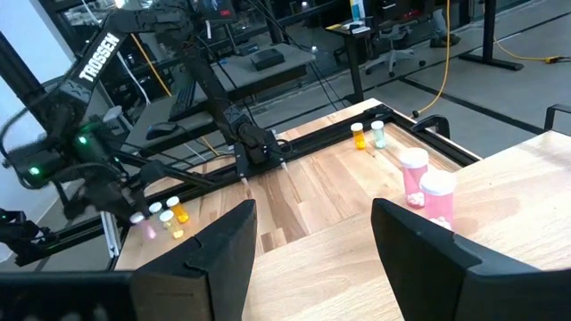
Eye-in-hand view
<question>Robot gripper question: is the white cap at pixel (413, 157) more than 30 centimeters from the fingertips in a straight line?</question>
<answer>no</answer>
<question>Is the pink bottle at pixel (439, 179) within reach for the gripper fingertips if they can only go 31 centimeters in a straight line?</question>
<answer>yes</answer>
